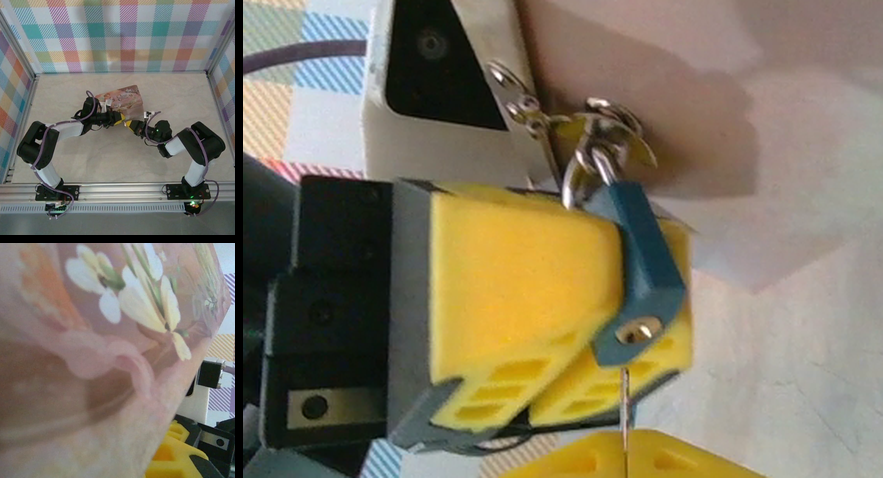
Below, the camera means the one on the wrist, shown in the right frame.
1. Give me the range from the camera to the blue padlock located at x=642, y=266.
3.9 in.
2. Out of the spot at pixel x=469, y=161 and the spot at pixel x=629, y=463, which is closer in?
The spot at pixel x=629, y=463.
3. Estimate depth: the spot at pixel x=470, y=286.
4.2 in.
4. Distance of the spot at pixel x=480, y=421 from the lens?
5.2 in.
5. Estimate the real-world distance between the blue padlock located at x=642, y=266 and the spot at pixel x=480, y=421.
2.3 in.
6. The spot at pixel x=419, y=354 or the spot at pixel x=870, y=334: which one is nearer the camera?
The spot at pixel x=419, y=354.
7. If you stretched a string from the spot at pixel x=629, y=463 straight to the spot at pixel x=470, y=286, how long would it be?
1.7 in.
